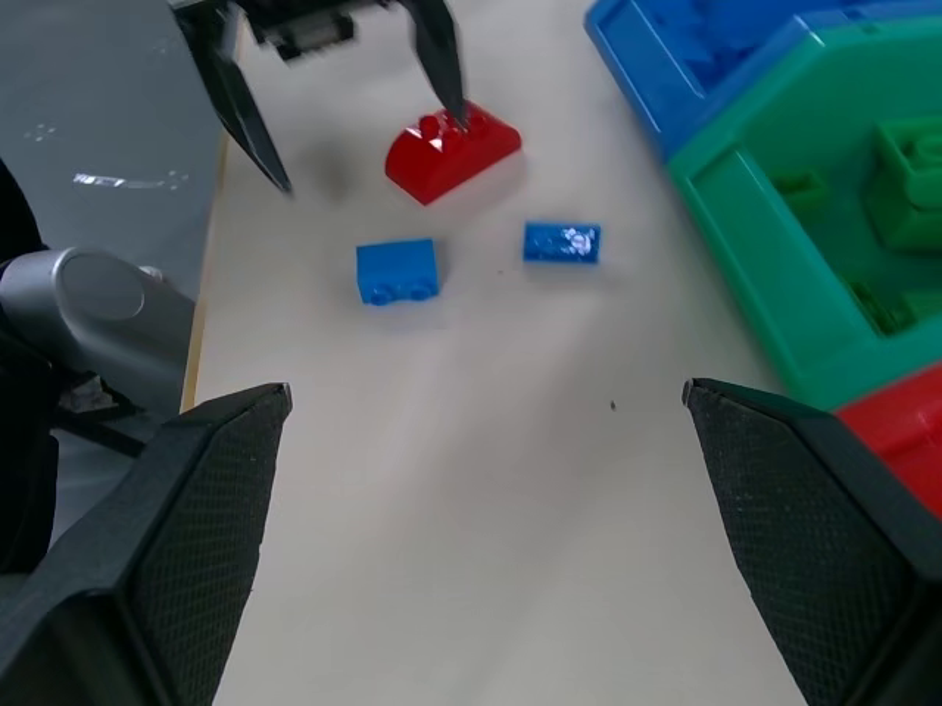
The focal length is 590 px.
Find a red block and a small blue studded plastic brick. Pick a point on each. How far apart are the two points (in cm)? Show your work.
Red block: at (436, 155), depth: about 25.7 cm
Small blue studded plastic brick: at (548, 241), depth: about 23.9 cm
Offset in the image plane: about 6.3 cm
Depth offset = 25.7 - 23.9 = 1.8 cm
Distance = sqrt(offset in the image plane^2 + depth offset^2) = sqrt(6.3^2 + 1.8^2) = 6.6 cm
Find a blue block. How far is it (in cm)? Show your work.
Pixel: (398, 271)
Opposite edges: (356, 277), (435, 268)
Apparent span = sqrt((435 - 356)^2 + (277 - 268)^2) = 80 px
Actual span: about 3.1 cm
Distance = focal length * actual span / apparent span = 590 * 3.1 / 80 = 22.9 cm
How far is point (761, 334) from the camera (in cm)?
19.1
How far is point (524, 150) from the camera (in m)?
0.283
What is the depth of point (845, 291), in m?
0.175
